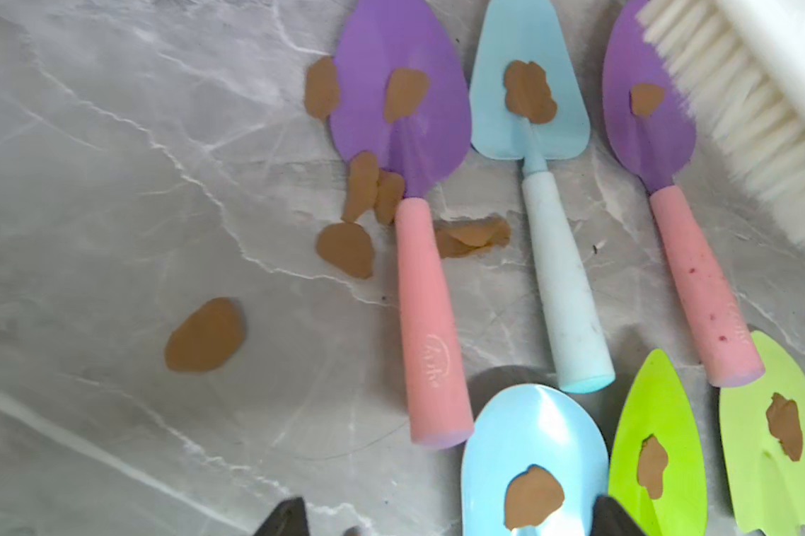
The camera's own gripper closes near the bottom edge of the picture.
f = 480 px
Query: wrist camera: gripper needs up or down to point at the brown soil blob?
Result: up
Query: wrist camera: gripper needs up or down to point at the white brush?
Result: up
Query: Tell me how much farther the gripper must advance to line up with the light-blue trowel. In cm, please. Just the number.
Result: 9.6
